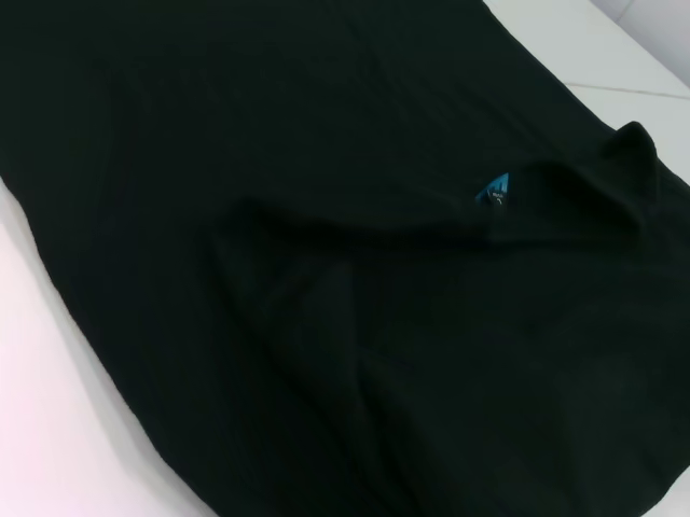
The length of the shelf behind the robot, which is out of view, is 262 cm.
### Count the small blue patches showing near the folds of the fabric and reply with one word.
One

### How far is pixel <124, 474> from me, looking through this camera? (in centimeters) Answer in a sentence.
The range from the camera to pixel <124, 474> is 18.7 centimetres.

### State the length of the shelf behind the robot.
The shelf behind the robot is 262 cm long.

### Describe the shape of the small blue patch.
The blue patch looks roughly triangular.

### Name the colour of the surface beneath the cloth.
White

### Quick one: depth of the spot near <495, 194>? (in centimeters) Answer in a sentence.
The camera sees the spot near <495, 194> at a depth of 38.7 centimetres.

